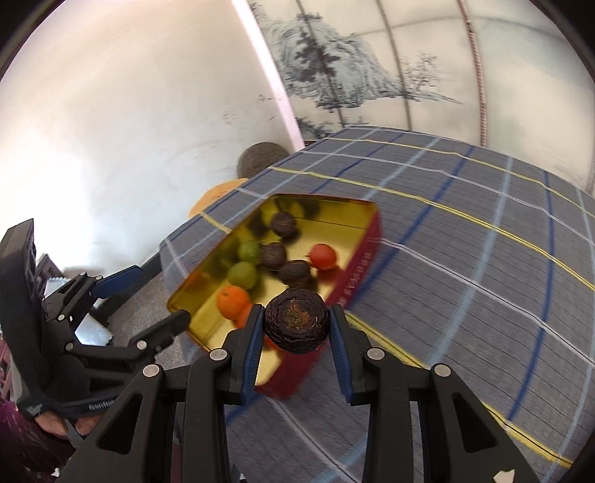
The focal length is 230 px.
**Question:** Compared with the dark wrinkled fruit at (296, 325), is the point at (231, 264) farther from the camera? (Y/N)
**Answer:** Y.

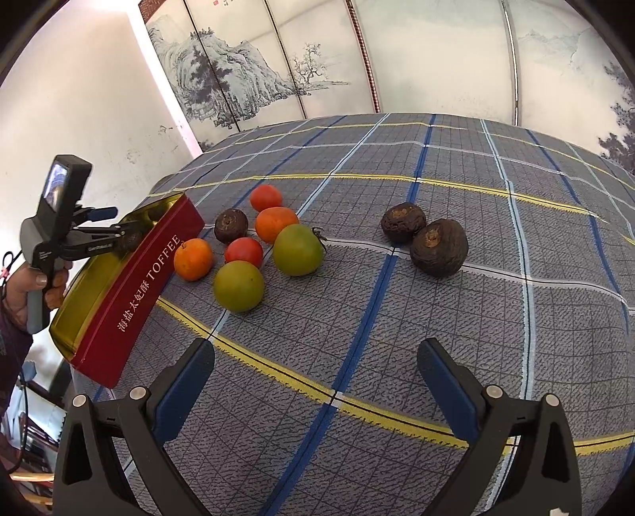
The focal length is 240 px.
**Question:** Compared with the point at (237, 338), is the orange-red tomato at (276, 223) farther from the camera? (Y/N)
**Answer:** Y.

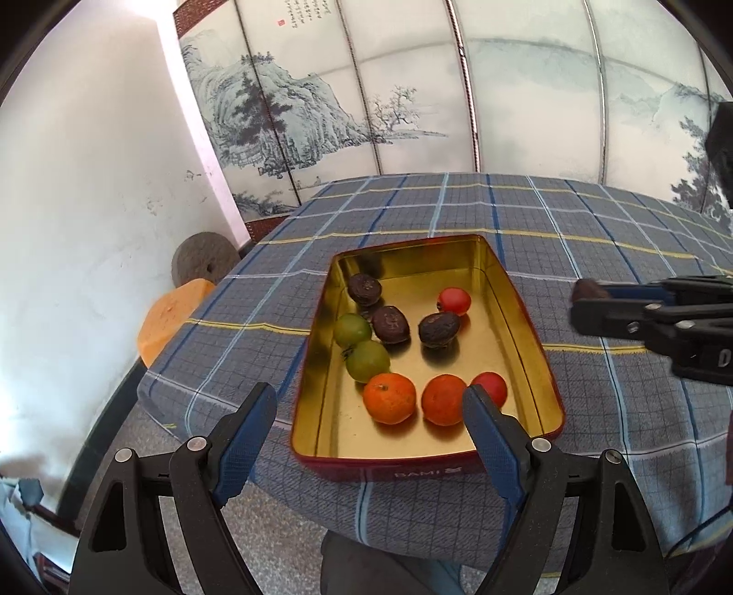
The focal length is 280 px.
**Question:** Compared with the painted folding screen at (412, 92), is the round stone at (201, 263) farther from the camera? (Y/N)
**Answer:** Y.

